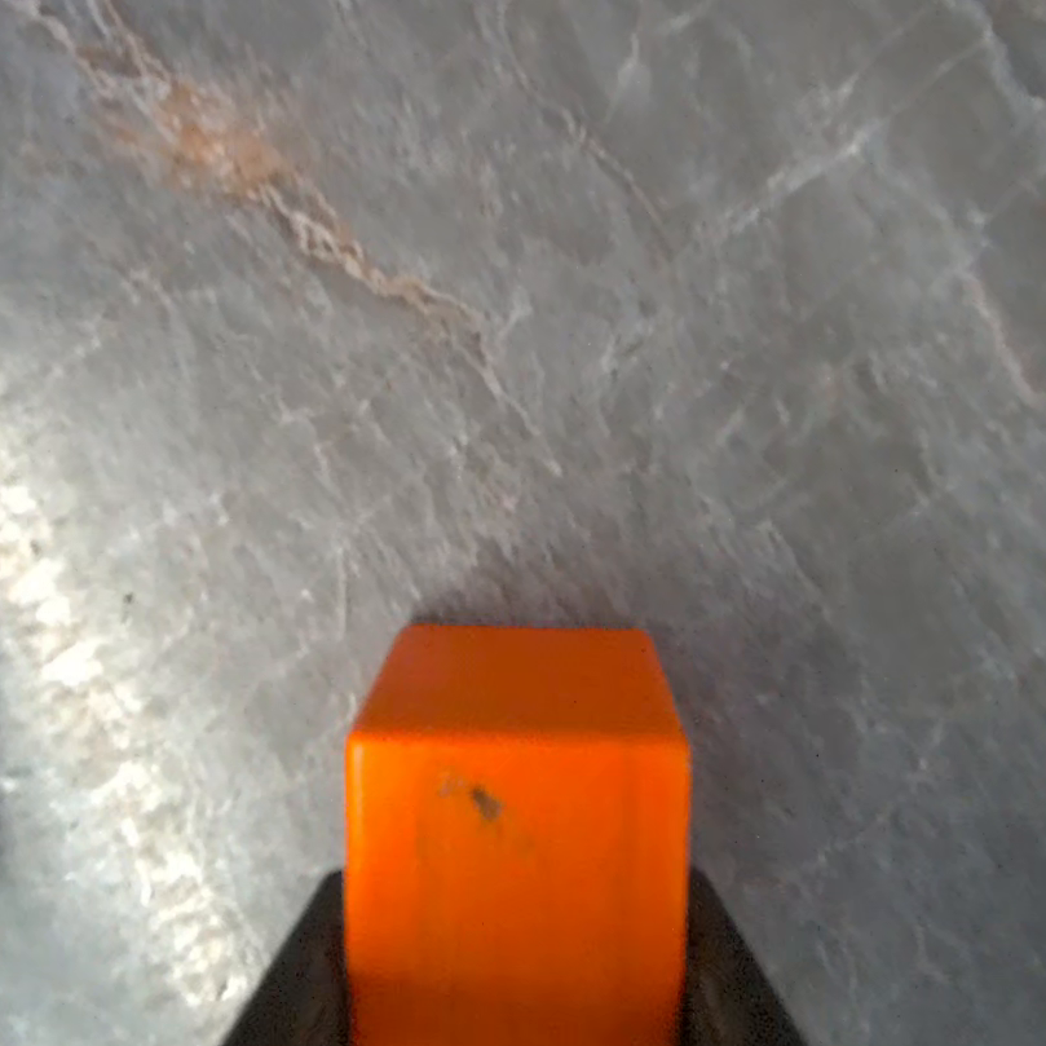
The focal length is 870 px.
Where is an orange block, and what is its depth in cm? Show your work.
Location: (510, 794)
Endpoints: (342, 926), (689, 933)
Span in the image = sqrt((689 - 342)**2 + (933 - 926)**2) = 347 px
Physical span ~ 3.0 cm
Distance = focal length * physical span / span in the image = 870 * 3.0 / 347 = 7.5 cm
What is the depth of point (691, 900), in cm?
8.8
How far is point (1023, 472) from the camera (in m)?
0.10
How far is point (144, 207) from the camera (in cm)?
10.1
